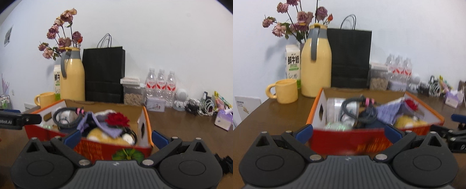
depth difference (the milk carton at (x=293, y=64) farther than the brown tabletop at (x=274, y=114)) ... 18.3 cm.
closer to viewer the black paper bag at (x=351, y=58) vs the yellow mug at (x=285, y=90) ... The yellow mug.
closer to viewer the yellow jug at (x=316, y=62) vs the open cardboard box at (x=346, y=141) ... The open cardboard box.
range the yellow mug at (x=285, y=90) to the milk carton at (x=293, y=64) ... 18.6 cm.
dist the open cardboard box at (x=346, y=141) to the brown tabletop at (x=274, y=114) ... 27.6 cm.
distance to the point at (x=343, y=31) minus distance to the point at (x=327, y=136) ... 34.3 cm.
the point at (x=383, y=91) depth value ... 40.4 cm.
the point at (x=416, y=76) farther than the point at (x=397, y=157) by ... 60.0 cm.
